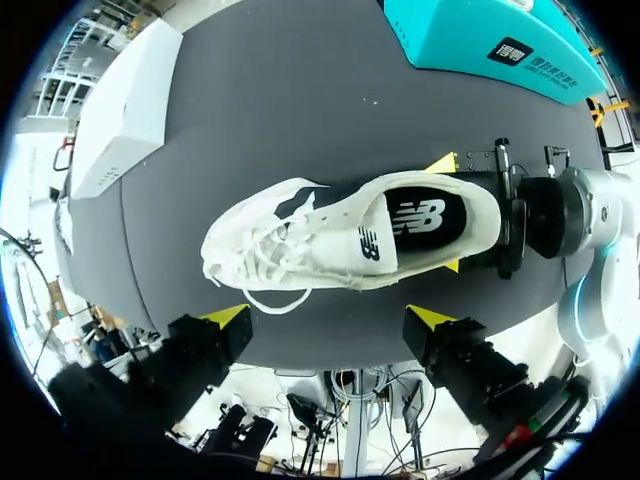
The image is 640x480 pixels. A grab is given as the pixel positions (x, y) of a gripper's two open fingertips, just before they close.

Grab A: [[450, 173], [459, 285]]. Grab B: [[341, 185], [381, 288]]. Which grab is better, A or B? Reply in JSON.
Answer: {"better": "B", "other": "slips"}

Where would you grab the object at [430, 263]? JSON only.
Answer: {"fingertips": [[342, 176], [348, 289]]}

